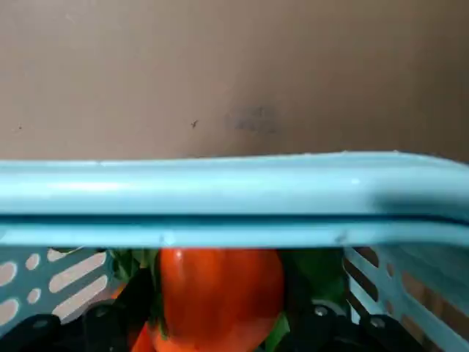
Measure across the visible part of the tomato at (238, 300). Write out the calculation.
True span ≈ 5.5 cm
Edges: (163, 300), (283, 300)
Span in pixels = 283 − 163 = 120 px
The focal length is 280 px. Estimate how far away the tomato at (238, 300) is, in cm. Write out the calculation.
Depth = focal length × true span / span in pixels = 280 × 5.5 / 120 = 12.8 cm
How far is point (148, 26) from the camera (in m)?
0.191
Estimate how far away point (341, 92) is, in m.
0.183
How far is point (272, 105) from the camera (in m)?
0.188
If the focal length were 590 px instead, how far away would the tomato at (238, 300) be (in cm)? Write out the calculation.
Depth = focal length × true span / span in pixels = 590 × 5.5 / 120 = 27.0 cm
